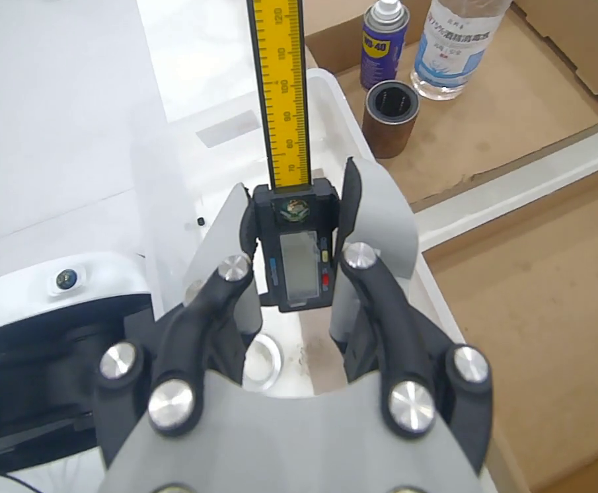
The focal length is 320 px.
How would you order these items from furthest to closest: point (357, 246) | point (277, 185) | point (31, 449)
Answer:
1. point (31, 449)
2. point (277, 185)
3. point (357, 246)

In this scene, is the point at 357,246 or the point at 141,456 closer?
the point at 141,456

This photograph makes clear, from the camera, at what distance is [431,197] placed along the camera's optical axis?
276 mm

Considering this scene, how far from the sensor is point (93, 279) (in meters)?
0.760

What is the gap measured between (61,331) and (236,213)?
925mm

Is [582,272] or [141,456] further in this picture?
[582,272]

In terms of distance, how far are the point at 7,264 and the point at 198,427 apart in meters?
1.558

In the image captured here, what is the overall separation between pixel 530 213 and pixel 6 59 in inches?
92.65

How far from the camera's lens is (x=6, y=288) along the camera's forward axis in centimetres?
77.1

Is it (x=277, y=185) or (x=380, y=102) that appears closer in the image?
(x=277, y=185)

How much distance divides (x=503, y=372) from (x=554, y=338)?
5.6 cm

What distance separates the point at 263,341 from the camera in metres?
0.307

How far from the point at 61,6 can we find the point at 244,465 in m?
2.419

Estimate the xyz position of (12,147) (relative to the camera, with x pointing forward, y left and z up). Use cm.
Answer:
(130.2, 129.1, 43.2)

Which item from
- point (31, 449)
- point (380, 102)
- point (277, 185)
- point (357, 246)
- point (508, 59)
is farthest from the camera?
point (31, 449)

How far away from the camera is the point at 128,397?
6.8 centimetres

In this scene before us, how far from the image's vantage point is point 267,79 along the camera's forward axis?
0.320ft

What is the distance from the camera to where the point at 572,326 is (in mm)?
287

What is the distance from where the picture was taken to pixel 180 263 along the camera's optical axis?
11.82 inches

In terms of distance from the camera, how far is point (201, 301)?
82mm

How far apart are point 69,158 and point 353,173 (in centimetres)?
154.0

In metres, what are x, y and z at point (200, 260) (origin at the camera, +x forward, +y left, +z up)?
(0.097, 0.030, -0.004)

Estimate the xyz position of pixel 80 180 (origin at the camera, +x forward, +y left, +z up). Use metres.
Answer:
(1.219, 0.882, 0.260)
